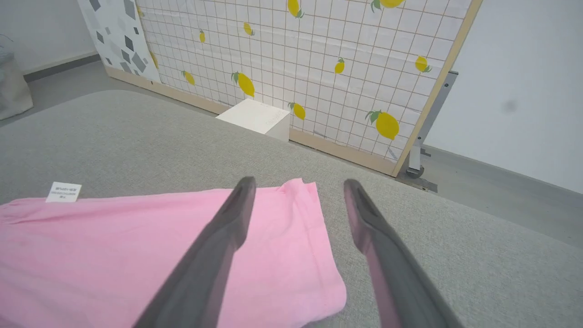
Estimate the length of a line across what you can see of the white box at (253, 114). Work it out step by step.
Real span ≈ 25.1 cm
Edges: (231, 107), (289, 127)
Span in pixels = sqrt((289 - 231)^2 + (127 - 107)^2) = 61 px
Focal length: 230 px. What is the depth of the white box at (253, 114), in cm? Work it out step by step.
Depth = focal length * real span / span in pixels = 230 * 25.1 / 61 = 94.6 cm
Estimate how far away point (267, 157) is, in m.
0.356
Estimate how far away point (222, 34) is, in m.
0.871
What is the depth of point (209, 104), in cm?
113.8
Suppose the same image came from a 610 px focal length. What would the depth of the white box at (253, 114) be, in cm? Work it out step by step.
Depth = focal length * real span / span in pixels = 610 * 25.1 / 61 = 251.0 cm
